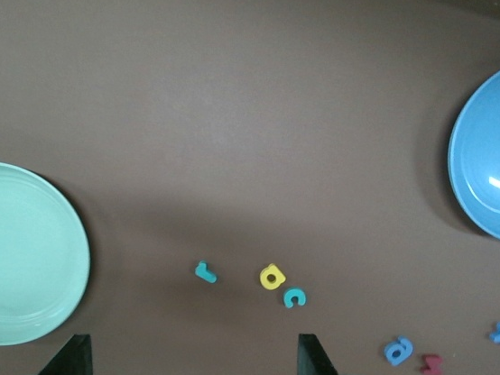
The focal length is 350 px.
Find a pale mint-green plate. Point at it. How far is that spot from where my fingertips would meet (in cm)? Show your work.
Where the fingertips would meet: at (195, 341), depth ≈ 16.4 cm
Pale mint-green plate: at (9, 259), depth ≈ 38.5 cm
Forward = object depth - fingertip depth = 38.5 - 16.4 = 22.1 cm
Right of the fingertips ≈ -22.0 cm
Down from the fingertips ≈ -0.7 cm
Total distance = sqrt(forward^2 + right^2 + down^2) = sqrt(22.1^2 + (-22.0)^2 + (-0.7)^2) = 31.2 cm
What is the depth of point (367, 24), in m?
0.364
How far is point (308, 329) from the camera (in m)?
0.410
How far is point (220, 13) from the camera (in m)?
0.359
